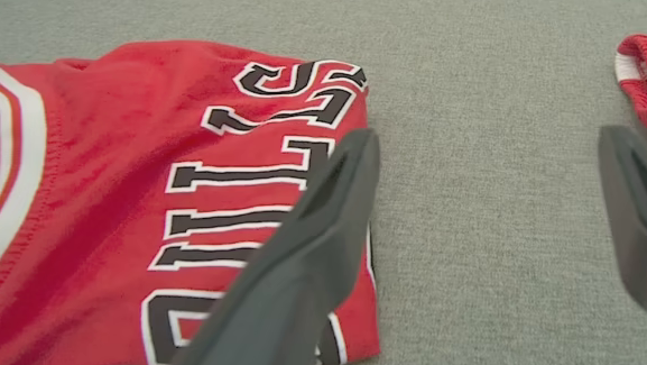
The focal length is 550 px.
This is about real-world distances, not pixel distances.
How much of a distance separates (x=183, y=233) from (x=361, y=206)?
0.138 m

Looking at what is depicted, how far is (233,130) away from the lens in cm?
24.8

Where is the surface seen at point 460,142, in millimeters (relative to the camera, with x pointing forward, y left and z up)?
(271, -67, 19)

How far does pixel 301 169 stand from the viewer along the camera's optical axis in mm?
226

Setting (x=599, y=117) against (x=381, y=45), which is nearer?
(x=599, y=117)

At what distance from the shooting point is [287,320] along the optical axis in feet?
0.251

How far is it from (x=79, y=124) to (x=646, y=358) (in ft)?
0.779

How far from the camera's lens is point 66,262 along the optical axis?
22.6cm

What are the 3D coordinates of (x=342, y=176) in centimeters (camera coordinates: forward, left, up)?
(9.9, -0.3, 0.1)

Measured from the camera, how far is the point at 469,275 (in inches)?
8.70

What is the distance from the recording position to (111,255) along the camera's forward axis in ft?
0.746

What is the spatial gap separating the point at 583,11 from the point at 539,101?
0.123m

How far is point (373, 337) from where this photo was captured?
0.204 m

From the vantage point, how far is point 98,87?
26.0 centimetres

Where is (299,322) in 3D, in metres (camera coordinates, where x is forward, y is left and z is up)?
(0.079, 0.003, -0.018)

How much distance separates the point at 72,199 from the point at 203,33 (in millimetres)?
184

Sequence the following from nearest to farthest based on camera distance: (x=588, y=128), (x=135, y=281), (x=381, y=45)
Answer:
1. (x=135, y=281)
2. (x=588, y=128)
3. (x=381, y=45)

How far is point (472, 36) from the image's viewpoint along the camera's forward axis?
13.55 inches

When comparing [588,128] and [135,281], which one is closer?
[135,281]

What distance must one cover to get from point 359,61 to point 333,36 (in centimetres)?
4.0

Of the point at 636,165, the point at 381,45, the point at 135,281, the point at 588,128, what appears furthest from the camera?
the point at 381,45

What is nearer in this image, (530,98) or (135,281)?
(135,281)

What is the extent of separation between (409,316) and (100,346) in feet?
0.336
